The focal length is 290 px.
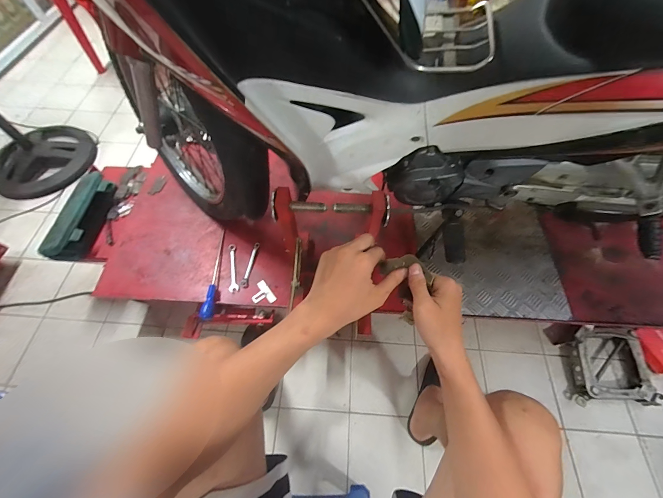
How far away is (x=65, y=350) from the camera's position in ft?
2.73

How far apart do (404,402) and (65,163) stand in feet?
4.74

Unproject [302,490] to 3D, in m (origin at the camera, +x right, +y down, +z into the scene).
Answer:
(-0.069, 0.578, 0.697)

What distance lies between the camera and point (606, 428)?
0.81m

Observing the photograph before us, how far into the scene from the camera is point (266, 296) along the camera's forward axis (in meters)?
0.79

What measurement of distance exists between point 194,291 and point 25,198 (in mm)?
785

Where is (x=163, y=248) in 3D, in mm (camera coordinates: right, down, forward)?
(-479, -1, 829)

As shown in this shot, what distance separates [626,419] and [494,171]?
2.708 ft

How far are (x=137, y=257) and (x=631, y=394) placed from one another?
141.5 centimetres

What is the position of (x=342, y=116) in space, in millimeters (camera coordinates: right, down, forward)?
(18, -228, 500)

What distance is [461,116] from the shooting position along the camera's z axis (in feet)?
1.56

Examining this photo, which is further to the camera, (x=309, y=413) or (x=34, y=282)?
(x=34, y=282)

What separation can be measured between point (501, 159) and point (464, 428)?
1.566 feet

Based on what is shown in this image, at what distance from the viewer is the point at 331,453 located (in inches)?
29.62

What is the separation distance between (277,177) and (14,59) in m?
1.14

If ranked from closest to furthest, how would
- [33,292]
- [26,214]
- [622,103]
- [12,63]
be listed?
[622,103] → [33,292] → [26,214] → [12,63]

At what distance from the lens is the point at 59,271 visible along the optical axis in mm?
904

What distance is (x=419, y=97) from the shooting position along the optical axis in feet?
1.53

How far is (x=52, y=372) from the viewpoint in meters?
0.83

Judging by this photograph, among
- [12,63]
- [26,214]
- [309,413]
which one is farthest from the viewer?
[12,63]

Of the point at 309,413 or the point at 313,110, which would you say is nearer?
the point at 313,110

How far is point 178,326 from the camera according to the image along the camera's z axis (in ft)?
2.85

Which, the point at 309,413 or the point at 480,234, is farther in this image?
the point at 480,234
